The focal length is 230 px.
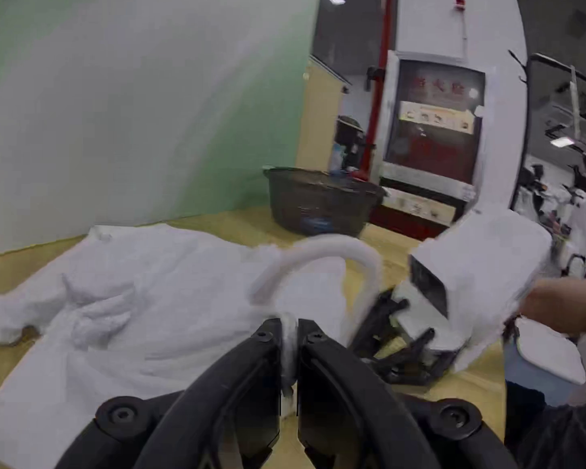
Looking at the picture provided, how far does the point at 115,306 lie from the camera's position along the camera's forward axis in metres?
0.225

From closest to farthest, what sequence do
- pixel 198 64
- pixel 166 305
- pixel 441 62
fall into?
pixel 166 305
pixel 198 64
pixel 441 62

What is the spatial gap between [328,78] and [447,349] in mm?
1203

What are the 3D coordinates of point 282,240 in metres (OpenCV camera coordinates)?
(-0.027, 0.015, 0.573)

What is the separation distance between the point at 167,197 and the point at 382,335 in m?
0.593

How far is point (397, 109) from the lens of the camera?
1.165 m

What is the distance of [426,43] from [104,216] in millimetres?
1994

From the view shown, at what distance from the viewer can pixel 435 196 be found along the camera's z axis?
117.4 centimetres

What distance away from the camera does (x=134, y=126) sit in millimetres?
418

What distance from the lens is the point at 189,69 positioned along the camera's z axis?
18.18 inches

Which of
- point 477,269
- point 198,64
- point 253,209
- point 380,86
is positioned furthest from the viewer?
point 380,86

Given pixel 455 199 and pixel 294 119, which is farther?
pixel 455 199

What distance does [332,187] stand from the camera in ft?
1.683

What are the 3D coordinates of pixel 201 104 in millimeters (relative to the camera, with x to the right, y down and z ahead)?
(-251, -355, 532)

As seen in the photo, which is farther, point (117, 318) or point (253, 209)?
point (253, 209)

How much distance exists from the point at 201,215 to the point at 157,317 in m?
0.452

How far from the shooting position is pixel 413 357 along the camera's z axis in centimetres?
13.5

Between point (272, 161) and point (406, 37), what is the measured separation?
1484 mm

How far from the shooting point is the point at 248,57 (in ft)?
1.894

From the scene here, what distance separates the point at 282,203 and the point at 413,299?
48.0 centimetres

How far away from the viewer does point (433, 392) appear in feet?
0.659

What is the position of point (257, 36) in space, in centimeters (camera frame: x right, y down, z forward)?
(-11.3, -64.6, 56.4)

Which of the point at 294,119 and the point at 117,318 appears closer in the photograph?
the point at 117,318
